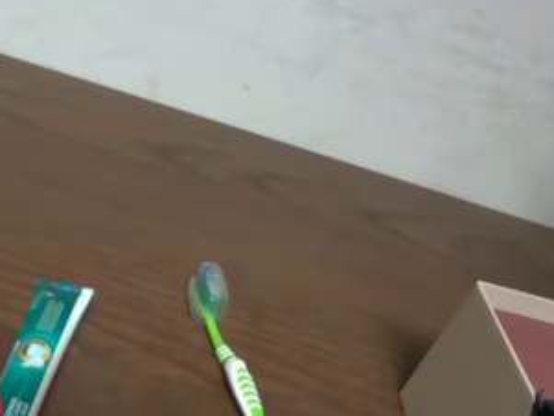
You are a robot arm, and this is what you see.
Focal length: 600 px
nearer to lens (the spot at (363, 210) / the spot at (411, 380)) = the spot at (411, 380)
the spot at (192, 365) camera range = 0.327 m
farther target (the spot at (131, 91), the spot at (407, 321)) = the spot at (131, 91)
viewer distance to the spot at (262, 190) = 0.527 m
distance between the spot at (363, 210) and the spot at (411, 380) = 0.224 m
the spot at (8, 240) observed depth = 0.359 m
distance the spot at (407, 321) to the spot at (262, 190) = 0.170 m
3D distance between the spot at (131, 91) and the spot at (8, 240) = 0.282 m
